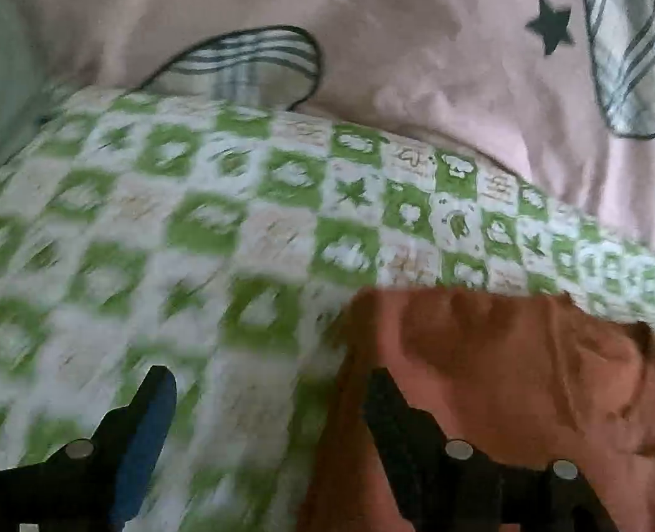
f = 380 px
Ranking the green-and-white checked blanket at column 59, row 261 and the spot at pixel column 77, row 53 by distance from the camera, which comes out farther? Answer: spot at pixel column 77, row 53
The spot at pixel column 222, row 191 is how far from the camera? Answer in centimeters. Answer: 22.6
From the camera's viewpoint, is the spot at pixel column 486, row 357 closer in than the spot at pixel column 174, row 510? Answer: no
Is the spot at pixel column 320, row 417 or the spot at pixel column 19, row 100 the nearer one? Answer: spot at pixel column 320, row 417
